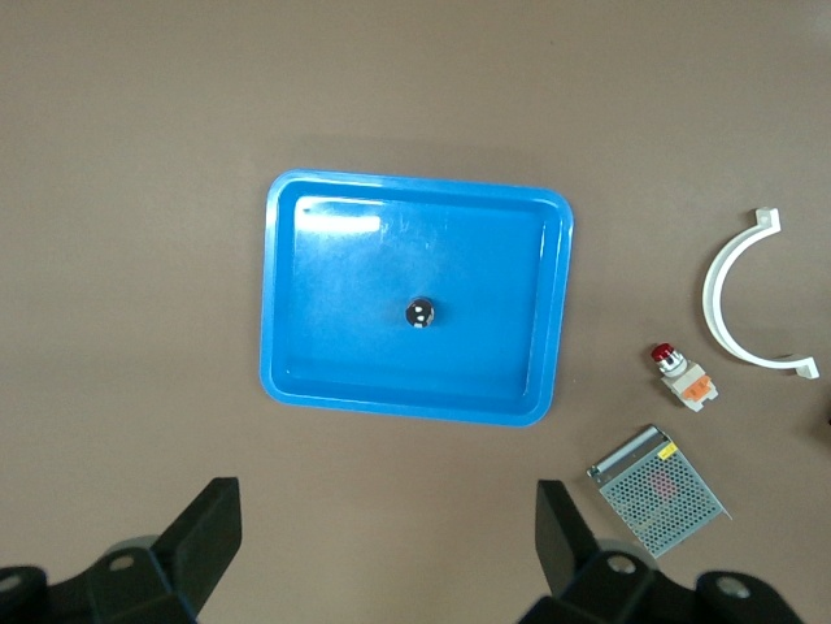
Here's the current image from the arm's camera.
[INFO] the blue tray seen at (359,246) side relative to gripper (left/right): left
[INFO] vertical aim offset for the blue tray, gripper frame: up 4 inches
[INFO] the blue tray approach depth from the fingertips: 17 inches
